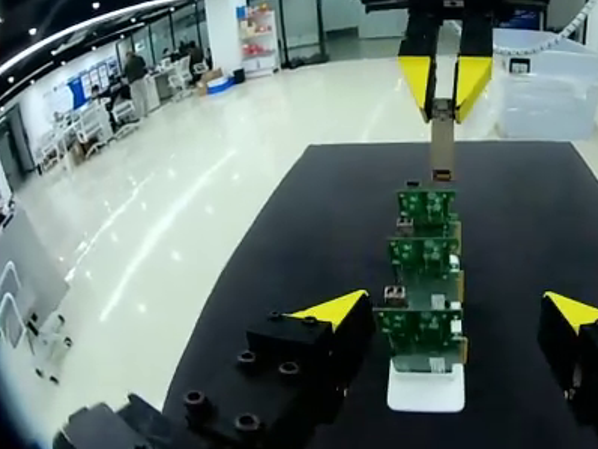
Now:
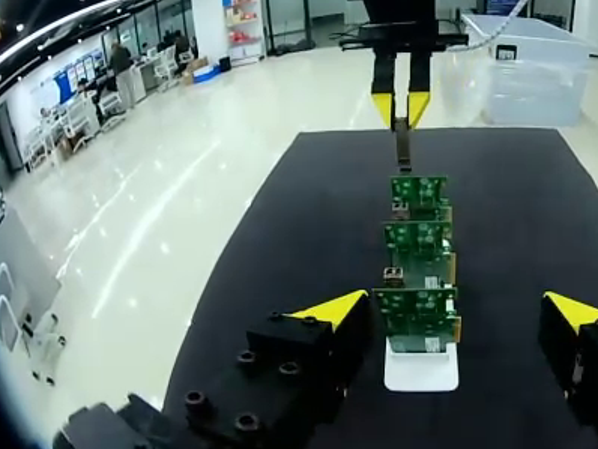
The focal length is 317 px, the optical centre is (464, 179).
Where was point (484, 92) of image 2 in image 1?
[497, 105]
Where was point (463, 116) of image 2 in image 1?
[477, 129]
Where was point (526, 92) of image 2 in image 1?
[540, 105]
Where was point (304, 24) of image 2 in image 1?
[318, 38]
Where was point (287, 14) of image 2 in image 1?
[301, 27]
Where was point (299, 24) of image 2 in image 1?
[313, 38]
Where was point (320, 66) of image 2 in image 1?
[334, 80]
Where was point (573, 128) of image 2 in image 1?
[587, 141]
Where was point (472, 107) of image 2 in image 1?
[485, 120]
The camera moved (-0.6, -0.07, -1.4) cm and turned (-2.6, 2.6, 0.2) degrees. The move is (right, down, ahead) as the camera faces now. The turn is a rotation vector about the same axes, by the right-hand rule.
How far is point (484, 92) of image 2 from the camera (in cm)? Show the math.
In image 1: (497, 105)
Lens distortion: small
With the camera's turn undone = (497, 105) rotated by (2.6, -2.6, -0.2) degrees = (483, 90)
Shift in y = 90 - 92 = -2 px, too small to triangulate
Depth ≈ 245.0 cm
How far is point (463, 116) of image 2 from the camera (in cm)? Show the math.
In image 1: (477, 129)
Lens distortion: small
With the camera's turn undone = (477, 129) rotated by (2.6, -2.6, -0.2) degrees = (462, 114)
Shift in y = 114 - 116 = -2 px, too small to triangulate
Depth ≈ 272.4 cm
